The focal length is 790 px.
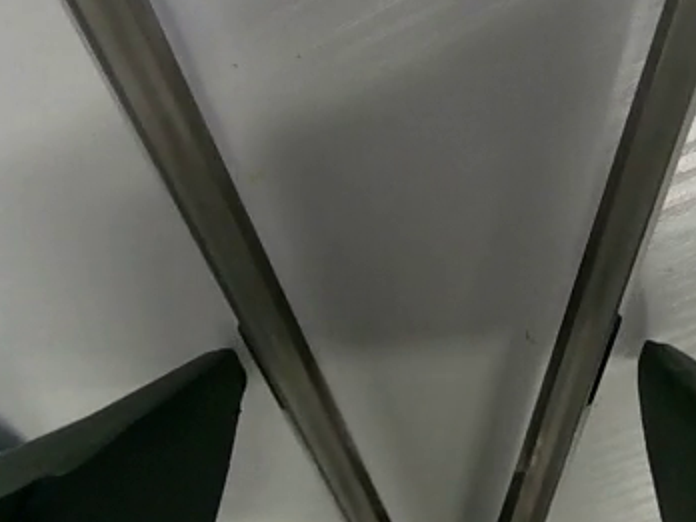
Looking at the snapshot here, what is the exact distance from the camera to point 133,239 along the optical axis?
5.77 inches

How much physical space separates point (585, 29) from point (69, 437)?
0.312ft

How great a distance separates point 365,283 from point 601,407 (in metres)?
0.06

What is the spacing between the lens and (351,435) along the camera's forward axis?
0.546ft

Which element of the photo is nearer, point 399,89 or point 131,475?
point 131,475

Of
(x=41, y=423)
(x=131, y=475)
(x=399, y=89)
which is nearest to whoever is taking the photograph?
(x=131, y=475)

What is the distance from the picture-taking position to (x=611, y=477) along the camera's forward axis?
0.554ft

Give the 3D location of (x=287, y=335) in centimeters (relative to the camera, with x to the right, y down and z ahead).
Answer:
(-1.1, 1.4, 15.5)

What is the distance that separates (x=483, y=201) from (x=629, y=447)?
0.224ft

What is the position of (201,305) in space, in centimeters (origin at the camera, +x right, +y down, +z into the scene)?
(-2.7, 0.8, 15.3)

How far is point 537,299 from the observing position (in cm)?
14.7

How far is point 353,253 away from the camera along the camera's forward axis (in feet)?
0.47

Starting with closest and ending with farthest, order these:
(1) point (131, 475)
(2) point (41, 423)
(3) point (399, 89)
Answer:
(1) point (131, 475), (3) point (399, 89), (2) point (41, 423)

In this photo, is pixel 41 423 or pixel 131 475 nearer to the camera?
pixel 131 475

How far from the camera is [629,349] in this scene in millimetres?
152

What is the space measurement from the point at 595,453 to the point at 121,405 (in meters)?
0.10

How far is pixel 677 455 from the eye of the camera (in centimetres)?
12.0

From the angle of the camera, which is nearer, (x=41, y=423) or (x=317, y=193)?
(x=317, y=193)

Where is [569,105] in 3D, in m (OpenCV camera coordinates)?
(0.037, -0.026, 0.128)

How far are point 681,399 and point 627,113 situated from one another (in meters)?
0.05

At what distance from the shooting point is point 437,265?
0.14 meters

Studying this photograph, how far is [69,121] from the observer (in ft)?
0.45
